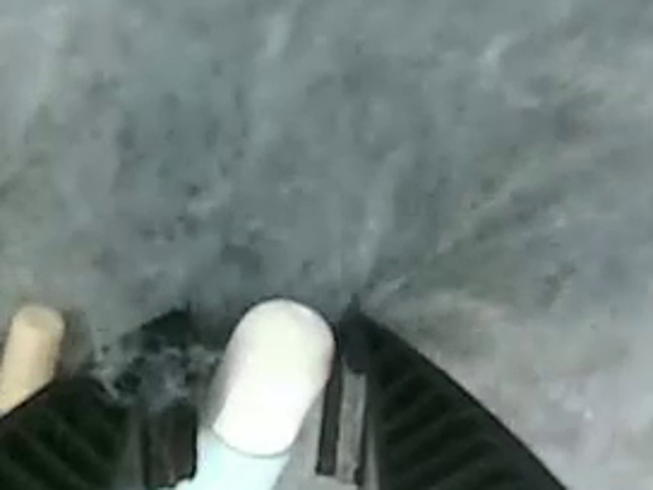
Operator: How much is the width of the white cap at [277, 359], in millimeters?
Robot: 11 mm wide.
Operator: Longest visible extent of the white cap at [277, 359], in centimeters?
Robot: I'd say 1.8 cm.
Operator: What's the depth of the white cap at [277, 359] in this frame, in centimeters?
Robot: About 11.9 cm from the camera.
